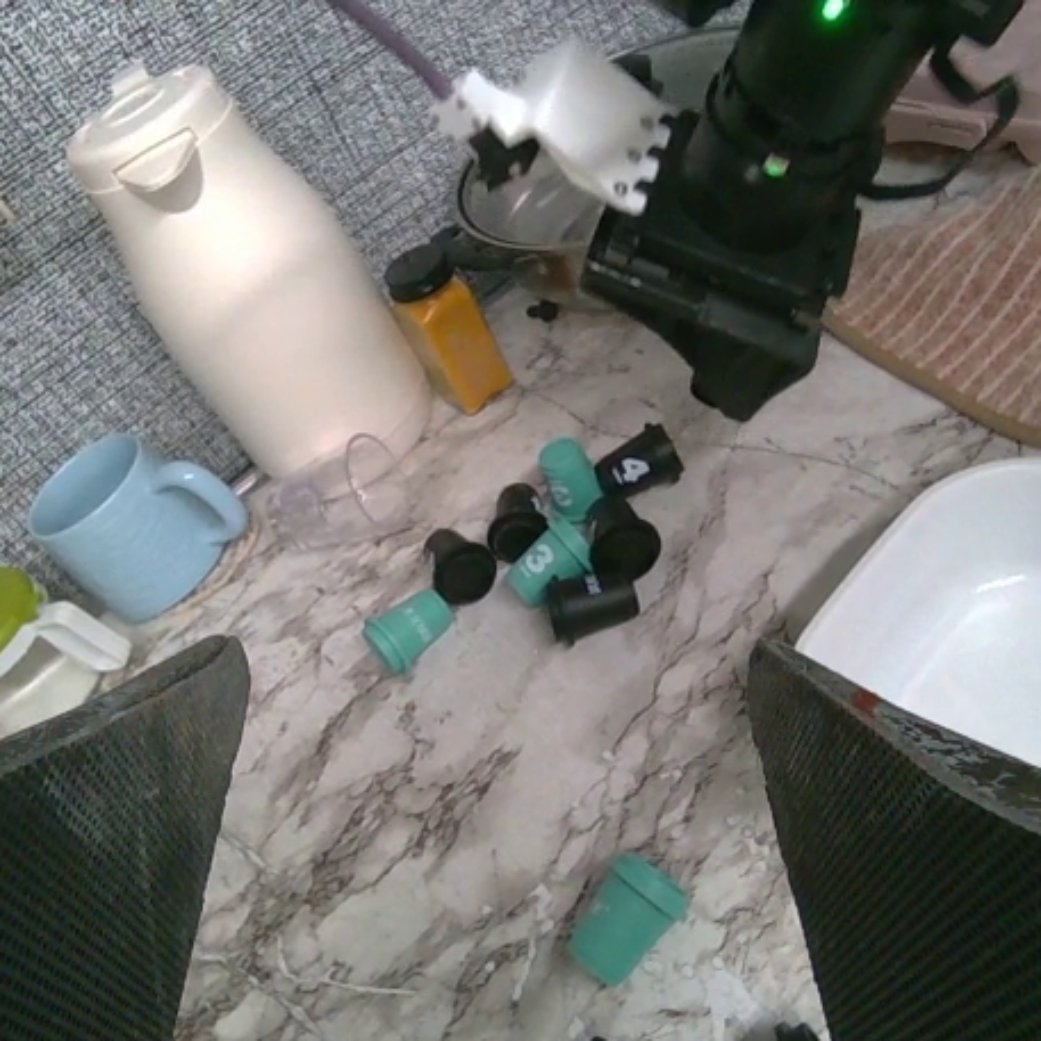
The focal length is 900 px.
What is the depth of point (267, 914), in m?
0.421
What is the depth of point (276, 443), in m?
0.569
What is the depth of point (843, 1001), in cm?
10.8
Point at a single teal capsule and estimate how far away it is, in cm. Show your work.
Position in the image: (625, 916)
Endpoints: (577, 963), (664, 872)
Span in the image = √((664 − 577)² + (963 − 872)²) = 126 px
Physical span ≈ 4.7 cm
Depth = focal length × physical span / span in the image = 900 × 4.7 / 126 = 33.6 cm
